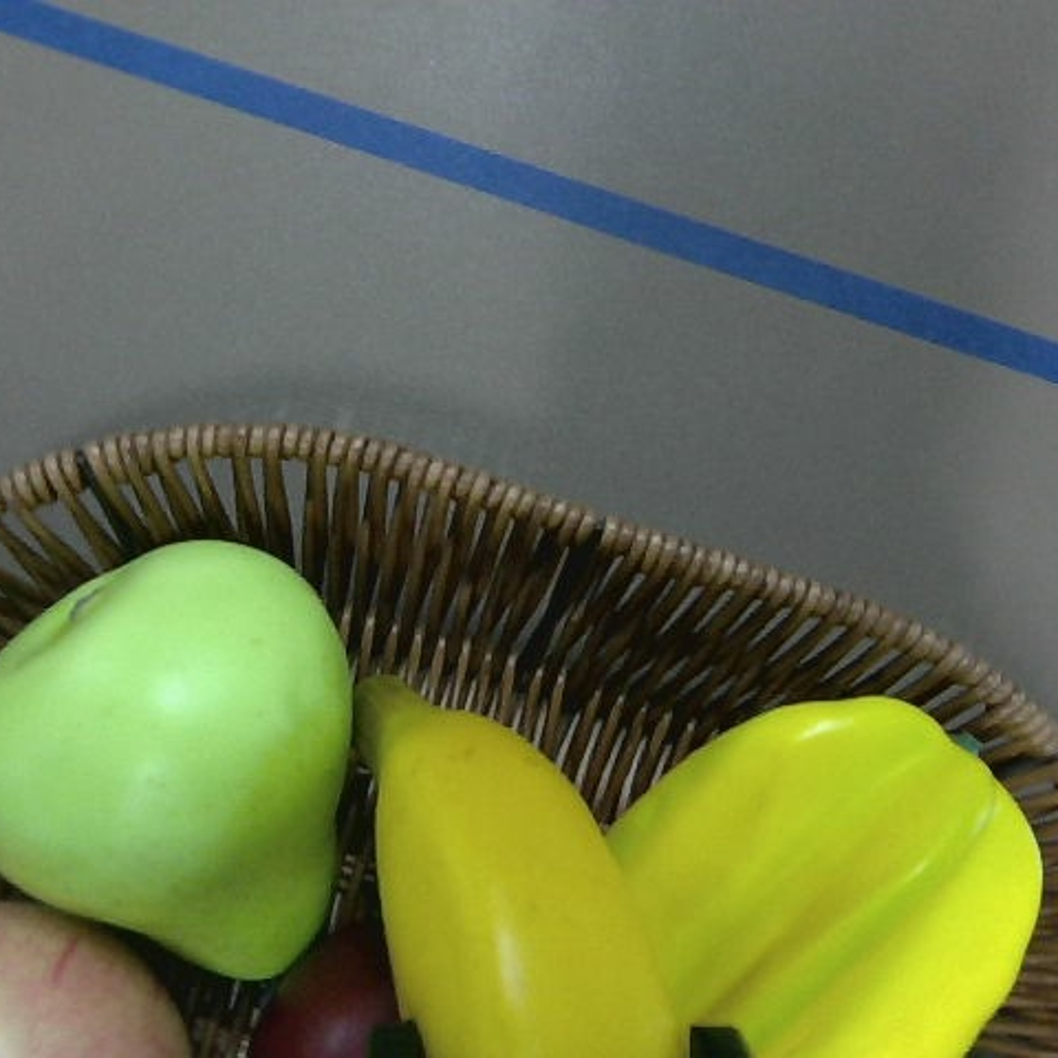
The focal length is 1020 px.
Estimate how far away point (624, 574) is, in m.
0.207
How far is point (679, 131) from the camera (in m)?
0.252
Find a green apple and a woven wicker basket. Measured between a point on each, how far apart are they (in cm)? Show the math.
Green apple: pixel (148, 743), depth ≈ 16.9 cm
Woven wicker basket: pixel (620, 640), depth ≈ 22.4 cm
Offset in the image plane ≈ 8.7 cm
Depth offset = 22.4 - 16.9 = 5.5 cm
Total distance = √(offset in the image plane² + depth offset²) = √(8.7² + 5.5²) = 10.3 cm
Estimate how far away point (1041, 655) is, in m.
0.253
